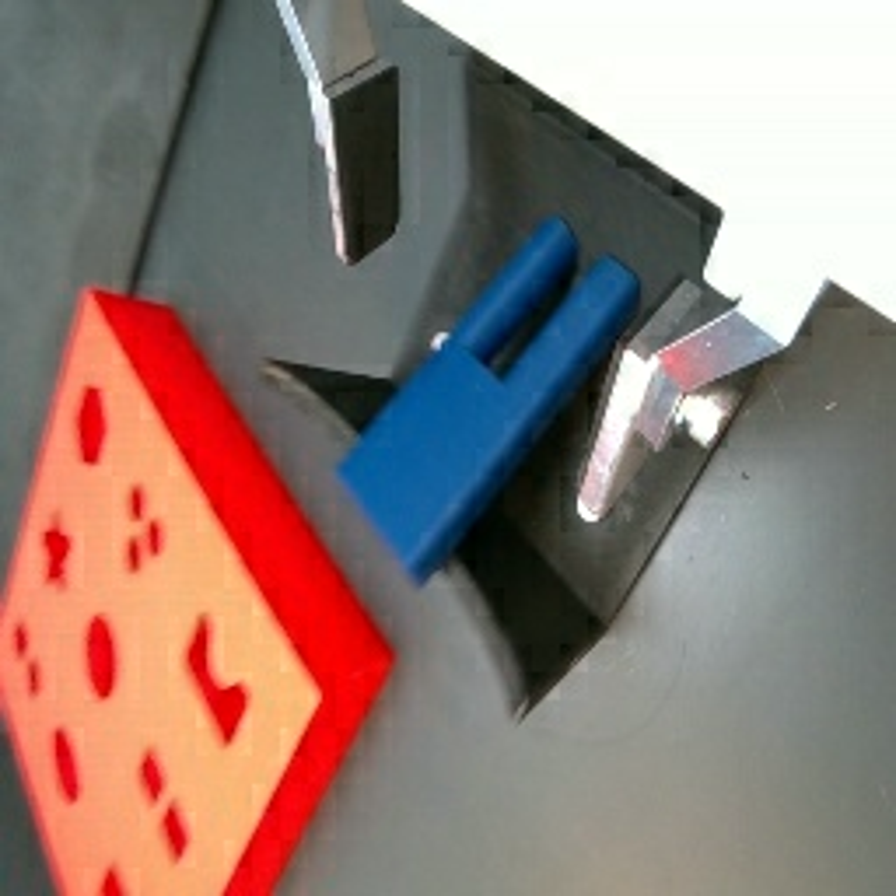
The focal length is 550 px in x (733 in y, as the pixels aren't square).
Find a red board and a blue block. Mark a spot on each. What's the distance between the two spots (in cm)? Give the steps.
Red board: at (187, 670), depth ≈ 25.3 cm
Blue block: at (435, 460), depth ≈ 16.2 cm
Offset in the image plane ≈ 13.8 cm
Depth offset = 25.3 − 16.2 = 9.1 cm
Total distance = √(offset in the image plane² + depth offset²) = √(13.8² + 9.1²) = 16.5 cm
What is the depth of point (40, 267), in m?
0.347
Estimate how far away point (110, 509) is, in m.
0.290
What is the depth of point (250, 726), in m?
0.229
